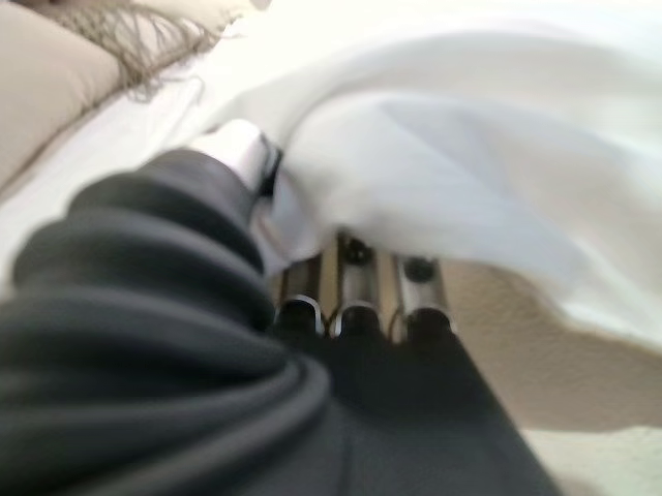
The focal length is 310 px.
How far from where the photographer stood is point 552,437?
0.164 metres

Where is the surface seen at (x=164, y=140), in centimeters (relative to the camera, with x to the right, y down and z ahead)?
(-22.3, -17.2, 49.7)

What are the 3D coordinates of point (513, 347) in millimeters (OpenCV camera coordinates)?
(124, 60, 181)

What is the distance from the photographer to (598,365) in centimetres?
16.7

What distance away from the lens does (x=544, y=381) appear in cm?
17.1

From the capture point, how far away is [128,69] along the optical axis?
72.9 centimetres

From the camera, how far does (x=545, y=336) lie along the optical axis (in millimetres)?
178

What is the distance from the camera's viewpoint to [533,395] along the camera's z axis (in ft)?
0.559

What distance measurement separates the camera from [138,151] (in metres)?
0.476

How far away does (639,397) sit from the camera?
158 millimetres
